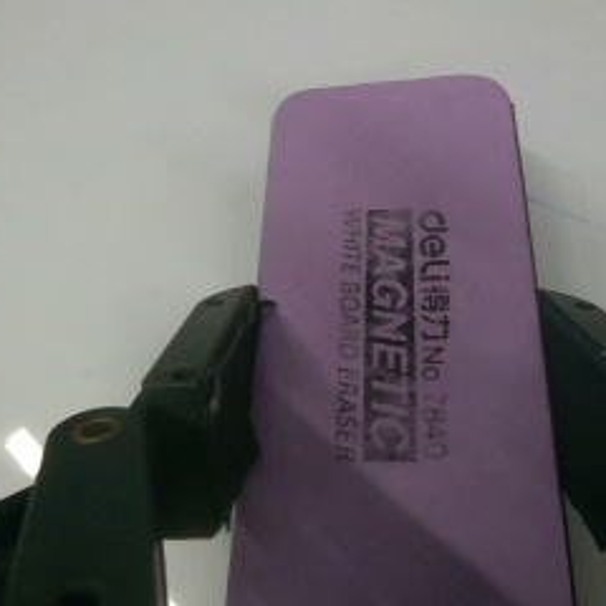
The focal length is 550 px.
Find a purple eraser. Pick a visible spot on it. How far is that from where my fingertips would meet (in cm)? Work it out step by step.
Where the fingertips would meet: pixel (381, 334), depth ≈ 11.2 cm
Purple eraser: pixel (400, 506), depth ≈ 7.7 cm
Ahead = object depth - fingertip depth = 7.7 - 11.2 = -3.5 cm
Right of the fingertips ≈ 0.0 cm
Down from the fingertips ≈ 2.2 cm
Distance = √(ahead² + right² + down²) = √((-3.5)² + 0.0² + 2.2²) = 4.1 cm
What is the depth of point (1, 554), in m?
0.061
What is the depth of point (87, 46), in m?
0.177
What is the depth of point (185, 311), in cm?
13.6
